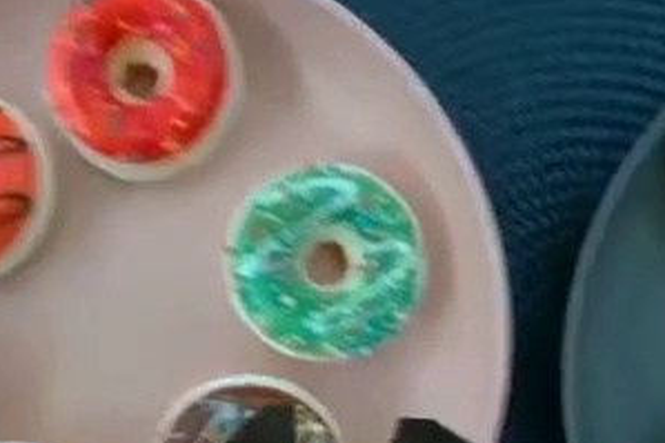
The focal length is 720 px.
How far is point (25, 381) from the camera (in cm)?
18.1
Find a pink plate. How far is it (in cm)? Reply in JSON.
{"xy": [105, 328], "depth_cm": 18.2}
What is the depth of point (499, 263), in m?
0.168
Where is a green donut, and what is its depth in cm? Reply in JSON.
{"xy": [328, 205], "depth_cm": 17.3}
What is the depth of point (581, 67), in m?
0.199
